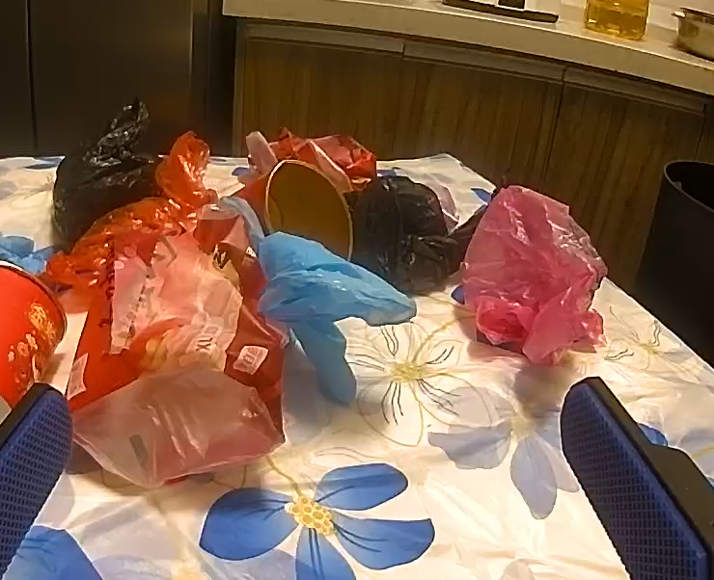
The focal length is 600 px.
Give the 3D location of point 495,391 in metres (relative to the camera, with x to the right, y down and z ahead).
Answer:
(0.083, 0.062, 0.349)

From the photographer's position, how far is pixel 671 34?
4.410 ft

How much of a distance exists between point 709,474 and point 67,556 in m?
0.34

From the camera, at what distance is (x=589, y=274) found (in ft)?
1.04

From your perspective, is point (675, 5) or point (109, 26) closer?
point (109, 26)

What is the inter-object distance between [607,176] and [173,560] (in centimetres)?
105.6

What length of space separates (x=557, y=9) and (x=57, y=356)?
4.182 ft

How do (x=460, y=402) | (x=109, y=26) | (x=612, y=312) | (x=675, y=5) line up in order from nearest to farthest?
(x=460, y=402), (x=612, y=312), (x=109, y=26), (x=675, y=5)

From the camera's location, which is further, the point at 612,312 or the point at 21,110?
the point at 21,110

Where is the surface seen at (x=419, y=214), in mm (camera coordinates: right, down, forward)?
(43, -52, 409)

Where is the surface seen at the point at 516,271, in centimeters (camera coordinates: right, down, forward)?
(9.8, -1.0, 35.8)

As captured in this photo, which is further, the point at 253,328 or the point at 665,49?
the point at 665,49

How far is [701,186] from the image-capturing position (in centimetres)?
61.3

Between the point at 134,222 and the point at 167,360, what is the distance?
154 mm

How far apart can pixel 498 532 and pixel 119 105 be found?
1.00 meters

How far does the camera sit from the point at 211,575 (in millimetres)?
216

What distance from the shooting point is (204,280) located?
25.9 centimetres

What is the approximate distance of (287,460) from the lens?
0.28 meters

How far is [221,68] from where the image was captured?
3.471ft

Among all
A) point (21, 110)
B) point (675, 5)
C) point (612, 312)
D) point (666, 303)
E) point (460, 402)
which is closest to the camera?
point (460, 402)

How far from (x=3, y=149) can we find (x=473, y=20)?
983 millimetres

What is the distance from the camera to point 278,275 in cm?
29.3

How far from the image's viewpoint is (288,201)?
0.36 metres
